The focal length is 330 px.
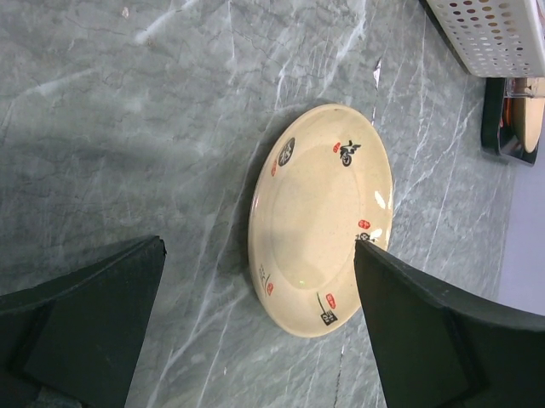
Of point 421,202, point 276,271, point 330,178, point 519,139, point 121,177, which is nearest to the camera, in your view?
point 121,177

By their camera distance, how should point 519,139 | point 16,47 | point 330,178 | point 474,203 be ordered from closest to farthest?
point 16,47, point 330,178, point 474,203, point 519,139

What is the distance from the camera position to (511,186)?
67.0 cm

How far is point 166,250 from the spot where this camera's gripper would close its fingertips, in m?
0.044

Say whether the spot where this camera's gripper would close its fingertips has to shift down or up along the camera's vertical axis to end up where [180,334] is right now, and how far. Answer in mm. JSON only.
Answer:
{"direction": "down", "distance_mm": 47}

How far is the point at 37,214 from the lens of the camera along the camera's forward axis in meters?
0.120

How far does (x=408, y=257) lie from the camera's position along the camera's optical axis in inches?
13.84

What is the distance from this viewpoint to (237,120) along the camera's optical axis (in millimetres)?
177

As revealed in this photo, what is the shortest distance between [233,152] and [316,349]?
0.165 meters

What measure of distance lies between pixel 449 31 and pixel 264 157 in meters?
0.271

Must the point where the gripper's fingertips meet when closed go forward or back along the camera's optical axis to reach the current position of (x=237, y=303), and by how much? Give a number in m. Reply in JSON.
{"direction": "forward", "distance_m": 0.042}

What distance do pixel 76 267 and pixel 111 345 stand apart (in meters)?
0.044

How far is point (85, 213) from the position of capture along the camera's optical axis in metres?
0.131

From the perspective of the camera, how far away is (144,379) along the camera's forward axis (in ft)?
0.513

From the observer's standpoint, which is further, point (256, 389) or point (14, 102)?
point (256, 389)

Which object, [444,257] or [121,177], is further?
[444,257]

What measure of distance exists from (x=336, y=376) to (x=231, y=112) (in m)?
0.230

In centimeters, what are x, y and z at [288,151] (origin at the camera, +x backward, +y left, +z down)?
(-19.7, -1.0, -3.2)

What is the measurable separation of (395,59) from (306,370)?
26.6 centimetres

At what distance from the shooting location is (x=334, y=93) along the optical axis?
23.3cm

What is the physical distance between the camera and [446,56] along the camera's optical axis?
365 mm

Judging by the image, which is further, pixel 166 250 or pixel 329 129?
pixel 329 129

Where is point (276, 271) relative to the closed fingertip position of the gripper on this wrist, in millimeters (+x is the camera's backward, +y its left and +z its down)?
(-55, -9, 22)

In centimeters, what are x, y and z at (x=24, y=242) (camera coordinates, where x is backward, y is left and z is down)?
(-11.8, 8.9, 1.3)

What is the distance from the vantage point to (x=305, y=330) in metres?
0.210

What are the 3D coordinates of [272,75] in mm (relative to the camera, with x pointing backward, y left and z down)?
(-191, -1, -76)

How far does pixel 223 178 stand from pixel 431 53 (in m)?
0.286
